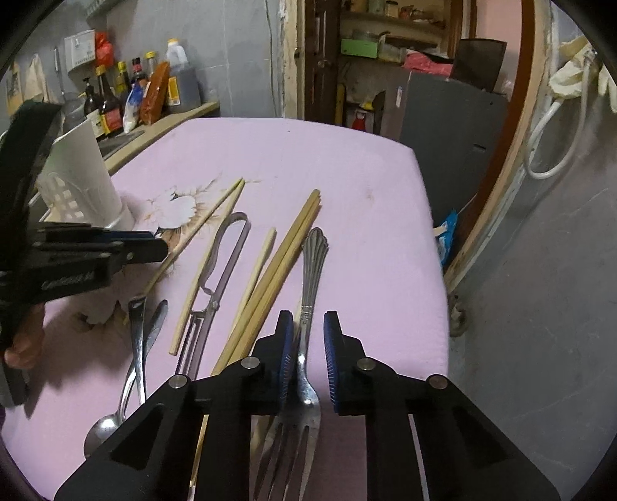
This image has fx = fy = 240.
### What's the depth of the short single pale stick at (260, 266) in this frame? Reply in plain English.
Roughly 6.7 in.

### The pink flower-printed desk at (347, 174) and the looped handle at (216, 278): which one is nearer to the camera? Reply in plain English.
The looped handle is nearer the lens.

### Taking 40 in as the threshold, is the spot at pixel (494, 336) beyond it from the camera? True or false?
False.

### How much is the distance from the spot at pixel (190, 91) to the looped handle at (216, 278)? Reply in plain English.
Estimated: 25.6 in.

